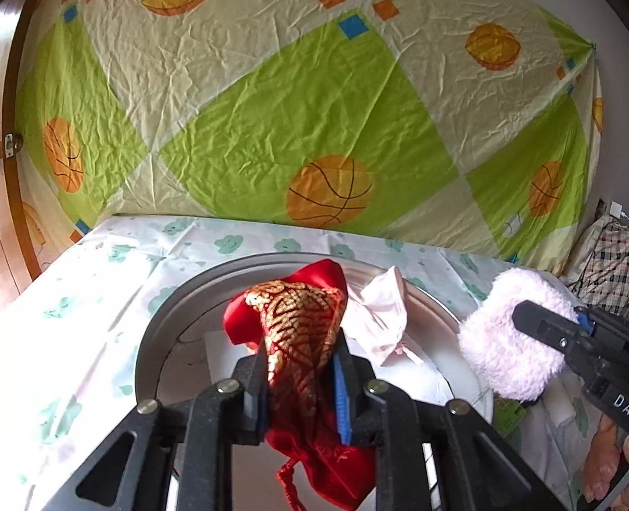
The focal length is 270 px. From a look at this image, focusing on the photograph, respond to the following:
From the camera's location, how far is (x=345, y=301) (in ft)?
0.39

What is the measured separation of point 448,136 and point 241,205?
39.6cm

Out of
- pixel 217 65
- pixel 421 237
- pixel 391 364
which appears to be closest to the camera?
pixel 391 364

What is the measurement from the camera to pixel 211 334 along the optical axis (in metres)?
0.23

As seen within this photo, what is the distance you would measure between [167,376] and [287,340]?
0.515ft

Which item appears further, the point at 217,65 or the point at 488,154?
the point at 488,154

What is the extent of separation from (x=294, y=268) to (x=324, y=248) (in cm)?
16.7

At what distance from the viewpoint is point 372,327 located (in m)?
0.25

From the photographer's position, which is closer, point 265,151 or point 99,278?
point 99,278

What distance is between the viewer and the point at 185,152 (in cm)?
38.9

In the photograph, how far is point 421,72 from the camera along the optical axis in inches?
13.50

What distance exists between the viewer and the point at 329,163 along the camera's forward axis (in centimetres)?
42.3

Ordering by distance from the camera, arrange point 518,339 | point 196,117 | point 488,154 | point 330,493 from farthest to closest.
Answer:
point 488,154 > point 196,117 > point 518,339 > point 330,493

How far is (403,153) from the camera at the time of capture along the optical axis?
419 mm

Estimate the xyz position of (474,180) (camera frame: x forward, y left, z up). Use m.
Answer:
(0.463, -0.327, 0.156)

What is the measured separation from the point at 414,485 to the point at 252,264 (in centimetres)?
25.1

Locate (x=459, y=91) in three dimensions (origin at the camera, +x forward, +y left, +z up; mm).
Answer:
(359, -258, 291)

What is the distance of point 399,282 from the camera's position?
254 millimetres

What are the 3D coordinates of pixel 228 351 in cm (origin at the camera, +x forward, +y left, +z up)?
(21.9, 7.6, -8.5)

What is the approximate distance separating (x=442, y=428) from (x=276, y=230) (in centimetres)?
43.9

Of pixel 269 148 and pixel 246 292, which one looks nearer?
pixel 246 292

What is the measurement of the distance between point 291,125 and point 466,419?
16.45 inches

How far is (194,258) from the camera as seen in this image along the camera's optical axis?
1.208ft
